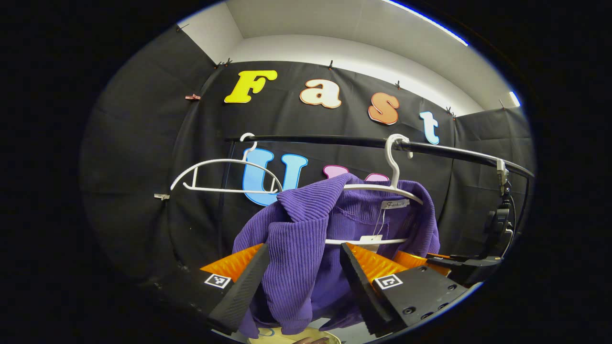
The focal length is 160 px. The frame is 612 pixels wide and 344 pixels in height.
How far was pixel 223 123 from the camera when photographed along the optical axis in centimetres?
74.0

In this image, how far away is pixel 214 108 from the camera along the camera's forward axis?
74.1cm

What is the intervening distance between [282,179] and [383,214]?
0.571 meters

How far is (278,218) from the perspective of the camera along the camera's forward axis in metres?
0.170

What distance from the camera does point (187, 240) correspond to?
0.719 m

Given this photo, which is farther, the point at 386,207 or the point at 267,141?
the point at 267,141

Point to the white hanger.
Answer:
(387, 189)

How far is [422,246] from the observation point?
0.555 ft

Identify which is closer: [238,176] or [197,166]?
[197,166]

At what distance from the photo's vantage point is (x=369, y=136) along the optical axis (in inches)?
29.73

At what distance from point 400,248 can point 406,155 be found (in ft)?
2.354

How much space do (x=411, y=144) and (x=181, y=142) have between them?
1104 millimetres

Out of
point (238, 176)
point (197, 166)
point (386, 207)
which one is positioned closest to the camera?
point (386, 207)

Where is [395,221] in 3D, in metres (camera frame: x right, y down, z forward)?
(0.153, 0.092, 0.221)

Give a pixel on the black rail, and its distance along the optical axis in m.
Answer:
(334, 140), 0.261 m

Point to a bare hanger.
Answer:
[224, 174]

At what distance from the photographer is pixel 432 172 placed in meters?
0.710

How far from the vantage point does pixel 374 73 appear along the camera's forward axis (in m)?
0.849

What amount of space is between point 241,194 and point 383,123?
899 millimetres

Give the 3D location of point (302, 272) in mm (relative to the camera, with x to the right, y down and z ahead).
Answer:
(-4, 122, 137)
